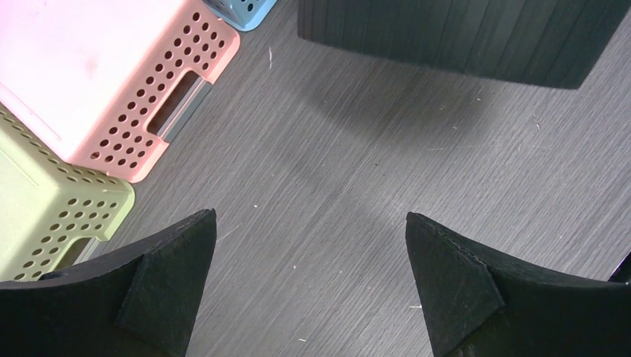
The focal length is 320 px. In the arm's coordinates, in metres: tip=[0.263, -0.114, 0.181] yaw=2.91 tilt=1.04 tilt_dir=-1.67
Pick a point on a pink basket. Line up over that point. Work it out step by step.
Pink basket: pixel (110, 62)
Going straight down, the gripper lands at: (348, 224)
Gap right in the picture ≈ -0.202 m
Gap up in the picture ≈ 0.141 m
Picture right, in the arm's axes = (cos(yaw), sin(yaw)) = (cos(2.91), sin(2.91)) = (-0.973, 0.230)
Picture up, in the arm's axes = (-sin(yaw), cos(yaw)) = (-0.230, -0.973)
Move = gap right × picture right + gap up × picture up = -0.202 × (-0.973, 0.230) + 0.141 × (-0.230, -0.973) = (0.164, -0.184) m
New position = tip + move = (0.263, -0.114) + (0.164, -0.184) = (0.427, -0.298) m
Distance to move = √(0.164² + (-0.184)²) = 0.246 m
Lined up already (within 0.02 m)? 0.246 ≥ 0.02, so no
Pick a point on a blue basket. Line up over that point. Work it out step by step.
Blue basket: pixel (242, 15)
Going straight down, the gripper lands at: (348, 224)
Gap right in the picture ≈ -0.107 m
Gap up in the picture ≈ 0.217 m
Picture right, in the arm's axes = (cos(yaw), sin(yaw)) = (cos(2.91), sin(2.91)) = (-0.973, 0.230)
Picture up, in the arm's axes = (-sin(yaw), cos(yaw)) = (-0.230, -0.973)
Move = gap right × picture right + gap up × picture up = -0.107 × (-0.973, 0.230) + 0.217 × (-0.230, -0.973) = (0.054, -0.236) m
New position = tip + move = (0.263, -0.114) + (0.054, -0.236) = (0.317, -0.350) m
Distance to move = √(0.054² + (-0.236)²) = 0.242 m
Lined up already (within 0.02 m)? 0.242 ≥ 0.02, so no
